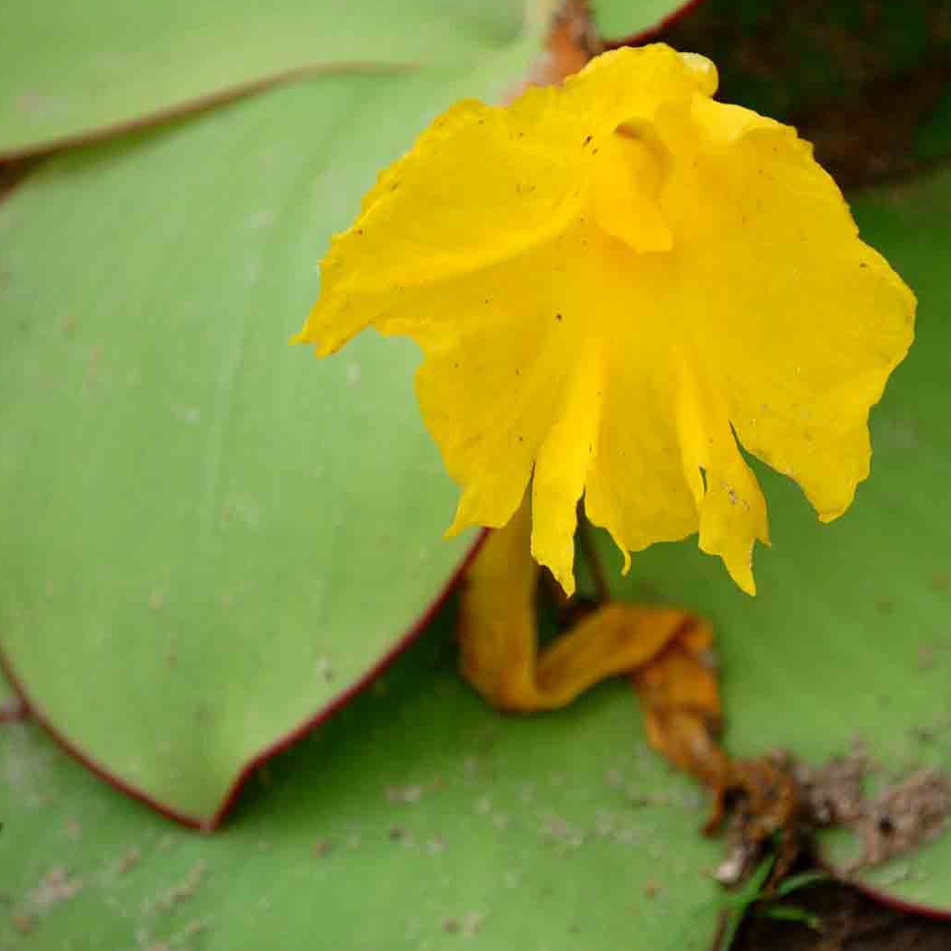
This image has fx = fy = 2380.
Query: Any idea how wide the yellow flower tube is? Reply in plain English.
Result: The yellow flower tube is approximately 5.2 cm in width.
